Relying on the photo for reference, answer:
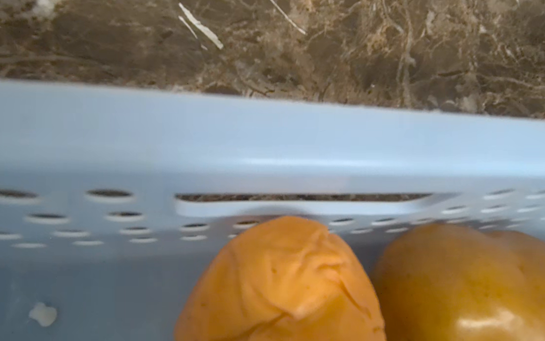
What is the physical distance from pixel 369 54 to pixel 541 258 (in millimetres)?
115

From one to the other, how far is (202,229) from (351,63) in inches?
4.53

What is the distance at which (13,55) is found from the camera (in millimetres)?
130

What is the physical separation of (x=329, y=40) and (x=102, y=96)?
0.14m

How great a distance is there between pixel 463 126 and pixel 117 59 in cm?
13.0

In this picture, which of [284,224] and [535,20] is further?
[535,20]

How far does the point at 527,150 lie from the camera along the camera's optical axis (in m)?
0.07

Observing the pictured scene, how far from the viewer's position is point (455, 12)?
196mm

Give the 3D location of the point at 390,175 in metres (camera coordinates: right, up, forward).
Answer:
(0.023, -0.001, 0.063)

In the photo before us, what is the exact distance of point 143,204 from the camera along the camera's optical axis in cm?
6.9

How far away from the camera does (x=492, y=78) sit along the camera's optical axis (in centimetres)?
18.9

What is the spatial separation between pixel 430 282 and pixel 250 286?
0.06m

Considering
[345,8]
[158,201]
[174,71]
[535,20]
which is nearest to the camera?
[158,201]

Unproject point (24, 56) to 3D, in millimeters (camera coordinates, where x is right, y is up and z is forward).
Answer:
(-94, 40, 131)

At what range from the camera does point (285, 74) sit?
15.7cm

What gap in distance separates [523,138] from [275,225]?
0.190 feet

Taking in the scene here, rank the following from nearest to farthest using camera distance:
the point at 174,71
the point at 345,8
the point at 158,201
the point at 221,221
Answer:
the point at 158,201 → the point at 221,221 → the point at 174,71 → the point at 345,8

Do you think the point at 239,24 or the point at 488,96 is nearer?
the point at 239,24

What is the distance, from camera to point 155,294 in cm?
11.5

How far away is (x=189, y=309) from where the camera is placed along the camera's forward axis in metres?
0.08

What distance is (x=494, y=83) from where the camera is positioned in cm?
18.9

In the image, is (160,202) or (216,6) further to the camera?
(216,6)

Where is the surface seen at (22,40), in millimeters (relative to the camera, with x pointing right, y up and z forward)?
(-96, 46, 133)
